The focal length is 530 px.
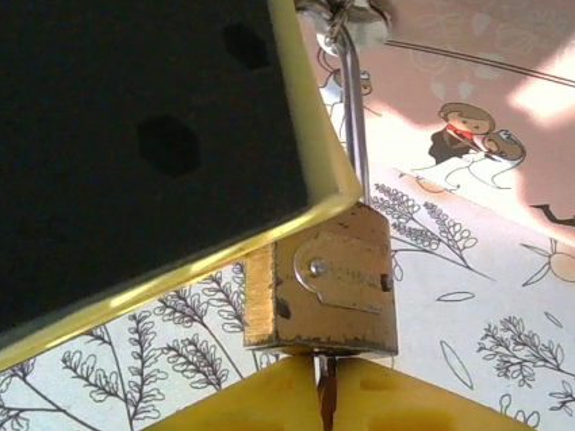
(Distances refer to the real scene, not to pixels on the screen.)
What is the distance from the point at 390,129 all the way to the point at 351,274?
7.9 cm

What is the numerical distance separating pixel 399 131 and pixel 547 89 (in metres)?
0.043

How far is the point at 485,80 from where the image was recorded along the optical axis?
0.401 ft

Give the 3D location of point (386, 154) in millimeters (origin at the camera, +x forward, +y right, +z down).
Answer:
(160, 30, -19)

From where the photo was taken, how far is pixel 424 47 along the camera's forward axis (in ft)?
0.398

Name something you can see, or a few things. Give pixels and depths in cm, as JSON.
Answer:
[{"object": "key", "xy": [324, 370], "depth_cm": 8.5}, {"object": "padlock", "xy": [324, 289], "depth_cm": 7.8}]

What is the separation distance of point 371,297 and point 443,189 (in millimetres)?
90

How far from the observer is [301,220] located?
0.050 m

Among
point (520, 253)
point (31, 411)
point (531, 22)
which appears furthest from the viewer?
point (520, 253)

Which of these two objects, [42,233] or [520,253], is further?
[520,253]

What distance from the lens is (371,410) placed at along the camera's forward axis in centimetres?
7.2

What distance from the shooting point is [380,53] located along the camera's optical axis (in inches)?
5.02

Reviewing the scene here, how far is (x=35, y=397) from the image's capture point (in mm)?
131

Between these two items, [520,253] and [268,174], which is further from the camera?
[520,253]

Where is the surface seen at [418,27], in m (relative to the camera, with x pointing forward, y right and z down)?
(0.117, 0.030, -0.043)

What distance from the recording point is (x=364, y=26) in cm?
11.8

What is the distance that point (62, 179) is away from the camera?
35 mm

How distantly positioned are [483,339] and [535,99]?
66 mm
